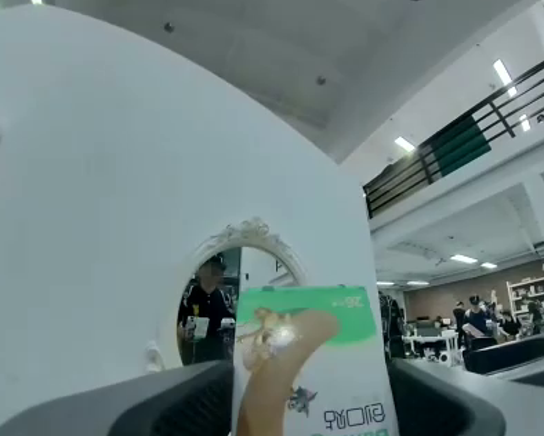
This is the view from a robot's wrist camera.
pixel (395, 188) vs pixel (475, 282), which is further away
Reply in plain English.
Of pixel (395, 188) and pixel (475, 282), the one farther from the camera is pixel (475, 282).

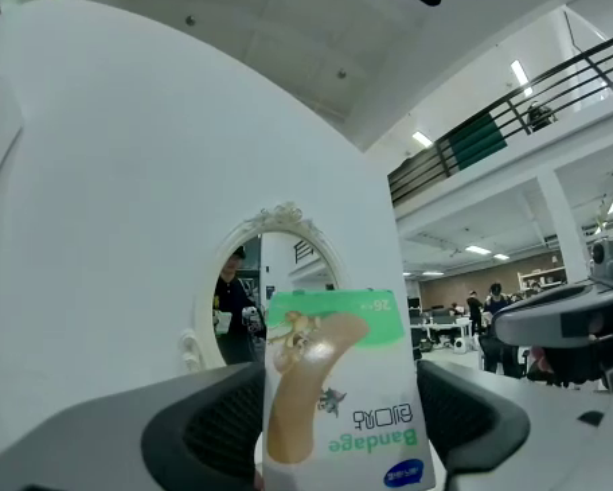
pixel (512, 194) vs pixel (282, 110), which is further away
Reply in plain English.
Of pixel (512, 194) and pixel (282, 110), the one farther from the camera is pixel (512, 194).

